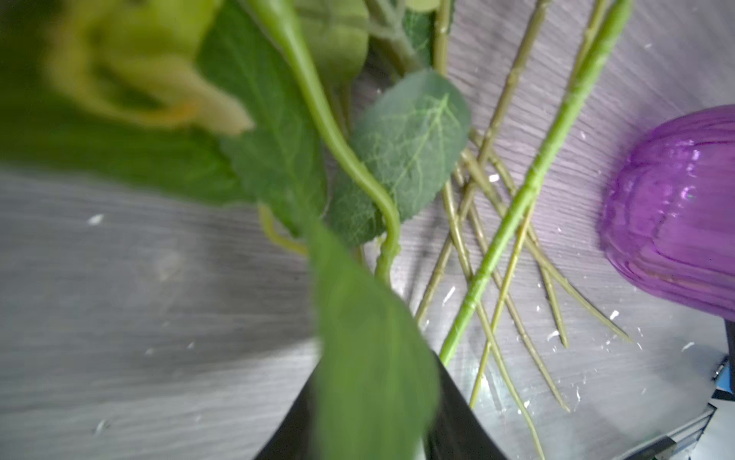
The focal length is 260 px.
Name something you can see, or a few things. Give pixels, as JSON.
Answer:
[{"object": "green leaf", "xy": [373, 358]}]

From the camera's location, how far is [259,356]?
9.8 centimetres

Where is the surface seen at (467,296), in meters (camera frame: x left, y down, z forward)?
(-0.041, 0.032, 0.116)

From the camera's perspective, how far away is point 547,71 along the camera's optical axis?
11.4 centimetres

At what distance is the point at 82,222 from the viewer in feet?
0.22

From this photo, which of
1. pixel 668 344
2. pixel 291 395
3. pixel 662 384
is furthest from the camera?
pixel 662 384

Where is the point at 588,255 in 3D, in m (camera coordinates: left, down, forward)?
(-0.141, 0.022, 0.172)

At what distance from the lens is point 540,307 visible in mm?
166

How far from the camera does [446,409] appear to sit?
0.215 feet

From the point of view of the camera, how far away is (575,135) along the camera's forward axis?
13.4 centimetres

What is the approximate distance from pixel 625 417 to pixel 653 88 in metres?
0.35

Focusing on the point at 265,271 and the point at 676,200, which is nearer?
the point at 265,271

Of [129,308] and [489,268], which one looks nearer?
[129,308]

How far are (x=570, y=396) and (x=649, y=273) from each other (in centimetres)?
13.7

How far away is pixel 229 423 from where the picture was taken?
3.96 inches

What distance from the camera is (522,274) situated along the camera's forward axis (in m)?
0.15

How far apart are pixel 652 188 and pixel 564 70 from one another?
0.08 m
